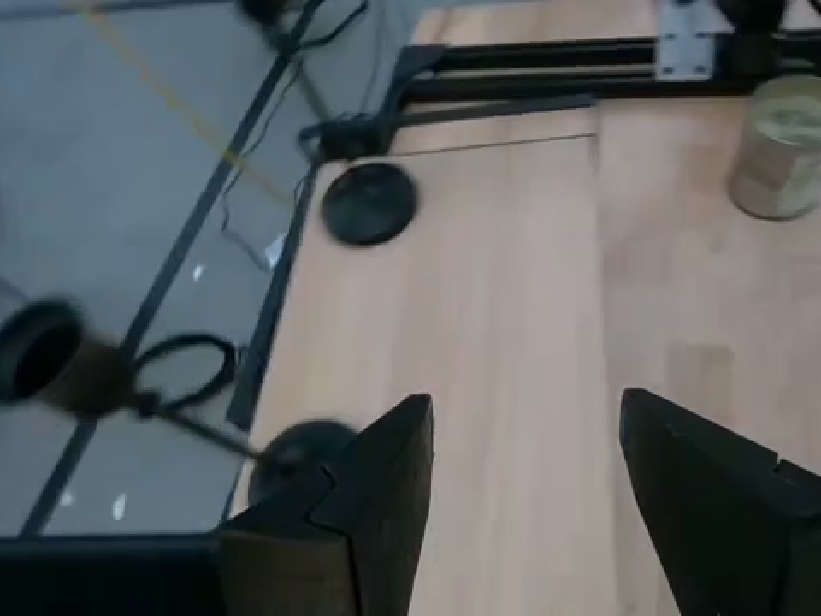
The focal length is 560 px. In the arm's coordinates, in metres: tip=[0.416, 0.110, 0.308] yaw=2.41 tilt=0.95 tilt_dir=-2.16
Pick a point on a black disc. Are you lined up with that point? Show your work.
Black disc: at (368, 202)
Where the gripper would land if lowered vertically: (565, 558)
Gap right in the picture ≈ -0.107 m
Gap up in the picture ≈ 0.214 m
Picture right, in the arm's axes = (cos(yaw), sin(yaw)) = (cos(2.41), sin(2.41)) = (-0.744, 0.668)
Picture up, in the arm's axes = (-sin(yaw), cos(yaw)) = (-0.668, -0.744)
Move = gap right × picture right + gap up × picture up = -0.107 × (-0.744, 0.668) + 0.214 × (-0.668, -0.744) = (-0.063, -0.231) m
Goal = tip + move = (0.416, 0.110) + (-0.063, -0.231) = (0.353, -0.121) m
Length of the move = √((-0.063)² + (-0.231)²) = 0.239 m
Lined up (within 0.02 m)? 0.239 ≥ 0.02, so no
